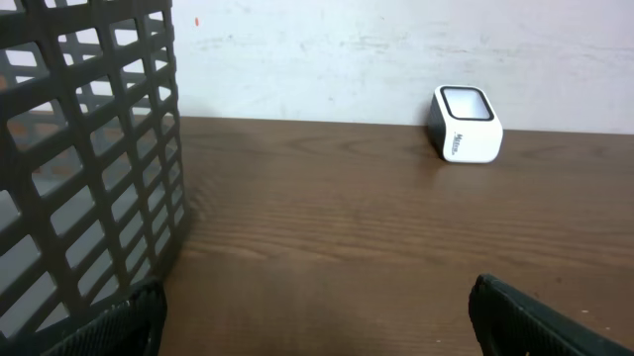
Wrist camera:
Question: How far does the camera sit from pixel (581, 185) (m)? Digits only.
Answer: 0.475

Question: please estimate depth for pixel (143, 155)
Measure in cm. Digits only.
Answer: 20.3

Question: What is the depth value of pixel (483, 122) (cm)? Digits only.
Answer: 46.9

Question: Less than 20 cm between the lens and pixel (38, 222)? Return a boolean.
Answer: True

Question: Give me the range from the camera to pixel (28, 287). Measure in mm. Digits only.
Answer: 127

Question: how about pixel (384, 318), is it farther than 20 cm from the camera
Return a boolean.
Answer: True

